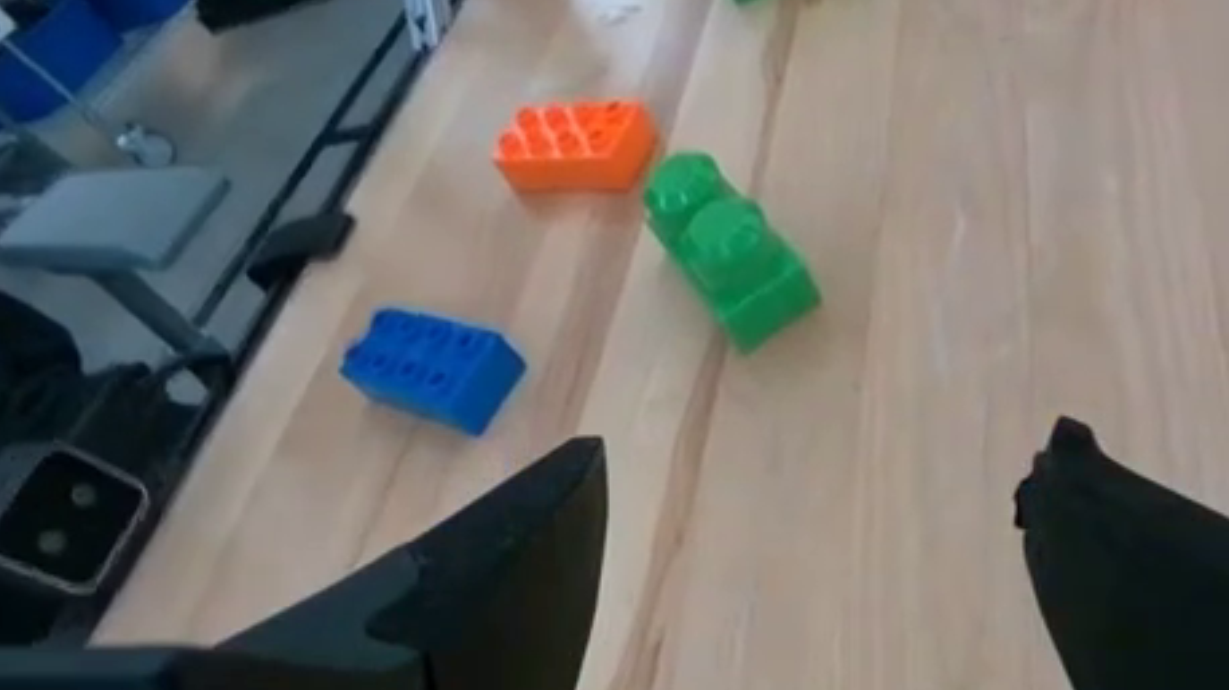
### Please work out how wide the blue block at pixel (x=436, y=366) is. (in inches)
1.3 inches

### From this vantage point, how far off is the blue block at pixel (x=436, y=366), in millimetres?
It's roughly 292 millimetres from the lens.

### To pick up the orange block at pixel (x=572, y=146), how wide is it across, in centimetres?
Something like 3.6 centimetres.

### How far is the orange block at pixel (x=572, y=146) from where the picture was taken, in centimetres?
That's 34.2 centimetres.

